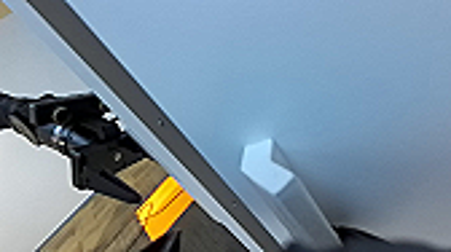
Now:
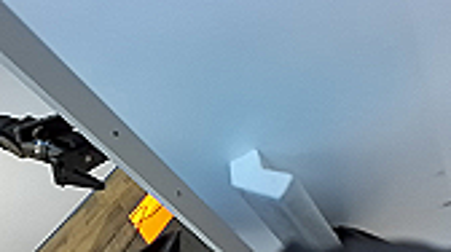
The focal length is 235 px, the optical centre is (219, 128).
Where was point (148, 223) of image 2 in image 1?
[155, 221]
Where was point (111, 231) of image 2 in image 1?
[118, 226]
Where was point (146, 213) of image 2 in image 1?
[152, 210]
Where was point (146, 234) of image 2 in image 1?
[151, 232]
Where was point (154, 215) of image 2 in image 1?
[161, 213]
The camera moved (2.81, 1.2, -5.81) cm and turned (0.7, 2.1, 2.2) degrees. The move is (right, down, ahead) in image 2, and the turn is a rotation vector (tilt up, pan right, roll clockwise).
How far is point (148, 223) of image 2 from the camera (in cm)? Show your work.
In image 1: (155, 221)
Lens distortion: small
Corrected for the turn = (155, 221) rotated by (-0.7, -2.1, -2.2) degrees = (149, 228)
Shift in y = 228 - 223 = 5 px, too small to triangulate
Depth by eye: about 194.8 cm
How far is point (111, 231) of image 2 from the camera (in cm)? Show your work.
In image 1: (118, 226)
Lens distortion: small
Corrected for the turn = (118, 226) rotated by (-0.7, -2.1, -2.2) degrees = (111, 235)
Shift in y = 235 - 231 = 4 px, too small to triangulate
Depth by eye: about 218.2 cm
